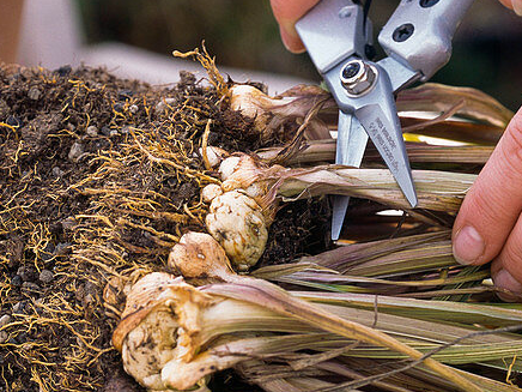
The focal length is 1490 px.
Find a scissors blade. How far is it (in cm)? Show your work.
Pixel: (346, 158)
Edge pixels: (334, 239), (352, 114)
Size in the image = √((352 − 334)² + (239 − 114)²) = 126 px
Actual size ≈ 3.9 cm
Distance = focal length × actual size / size in the image = 1490 × 3.9 / 126 = 46.1 cm
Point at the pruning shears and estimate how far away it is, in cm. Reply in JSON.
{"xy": [395, 41], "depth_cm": 46.2}
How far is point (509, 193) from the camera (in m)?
0.421
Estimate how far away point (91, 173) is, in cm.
44.7
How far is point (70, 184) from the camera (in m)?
0.445
